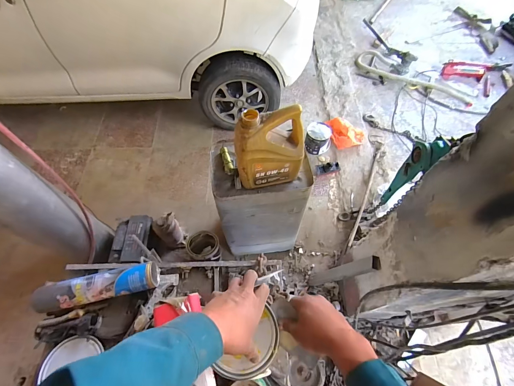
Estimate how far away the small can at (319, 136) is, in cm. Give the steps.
Opposite edges: (318, 121), (318, 155)
True size ≈ 21.9 cm
Size in the image = 155 - 121 = 34 px
Focal length ≈ 270 px
Depth = focal length · true size / size in the image = 270 · 21.9 / 34 = 173.9 cm
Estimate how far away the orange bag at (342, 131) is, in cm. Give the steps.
Opposite edges: (337, 117), (348, 148)
True size ≈ 22.3 cm
Size in the image = √((348 - 337)² + (148 - 117)²) = 33 px
Depth = focal length · true size / size in the image = 270 · 22.3 / 33 = 182.5 cm
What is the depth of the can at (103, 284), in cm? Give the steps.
Opposite edges: (30, 302), (159, 273)
True size ≈ 32.3 cm
Size in the image = √((159 - 30)² + (302 - 273)²) = 132 px
Depth = focal length · true size / size in the image = 270 · 32.3 / 132 = 66.1 cm
